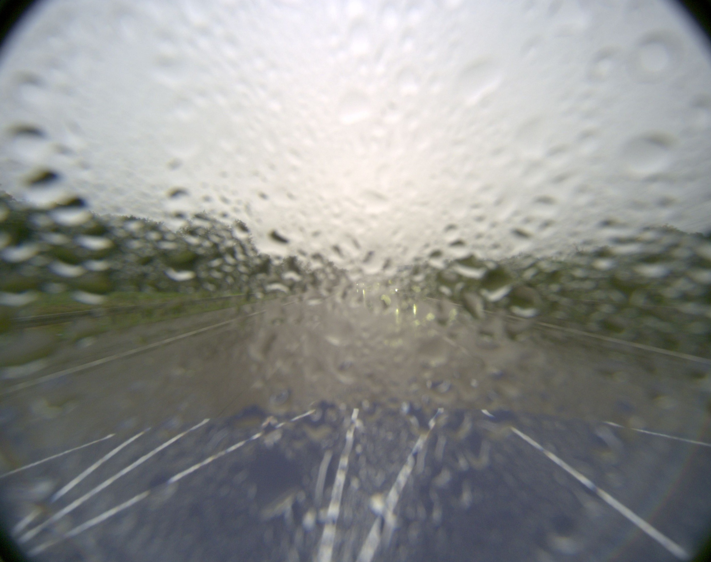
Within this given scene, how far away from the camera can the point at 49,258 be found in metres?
46.5

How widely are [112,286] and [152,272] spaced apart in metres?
7.71

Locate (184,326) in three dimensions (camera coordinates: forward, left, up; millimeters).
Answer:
(10341, 7156, -1762)

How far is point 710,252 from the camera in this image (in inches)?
2662

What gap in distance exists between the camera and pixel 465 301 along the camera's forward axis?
616 inches

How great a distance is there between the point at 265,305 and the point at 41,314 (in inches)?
423

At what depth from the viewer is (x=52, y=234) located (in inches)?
1875

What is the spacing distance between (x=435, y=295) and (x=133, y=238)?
6762cm

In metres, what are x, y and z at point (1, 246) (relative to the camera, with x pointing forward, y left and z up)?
(32.96, 46.89, 4.94)

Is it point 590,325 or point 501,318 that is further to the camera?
point 501,318

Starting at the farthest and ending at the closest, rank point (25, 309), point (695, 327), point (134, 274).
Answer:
1. point (134, 274)
2. point (25, 309)
3. point (695, 327)

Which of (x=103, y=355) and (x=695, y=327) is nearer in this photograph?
(x=695, y=327)

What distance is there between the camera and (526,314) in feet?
33.7

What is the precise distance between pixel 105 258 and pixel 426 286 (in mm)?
72969

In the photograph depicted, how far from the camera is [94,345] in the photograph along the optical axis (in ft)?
24.0

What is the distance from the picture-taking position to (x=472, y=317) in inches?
594

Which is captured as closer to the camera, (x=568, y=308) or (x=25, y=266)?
(x=568, y=308)

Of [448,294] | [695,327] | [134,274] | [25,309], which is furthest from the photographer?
[134,274]

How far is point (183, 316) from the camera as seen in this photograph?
42.6 feet

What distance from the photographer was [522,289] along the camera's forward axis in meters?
13.4

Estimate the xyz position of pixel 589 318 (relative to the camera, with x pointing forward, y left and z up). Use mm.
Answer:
(7643, -7103, -1056)

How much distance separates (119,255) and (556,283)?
7948 centimetres

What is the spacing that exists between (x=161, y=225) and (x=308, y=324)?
68154 mm
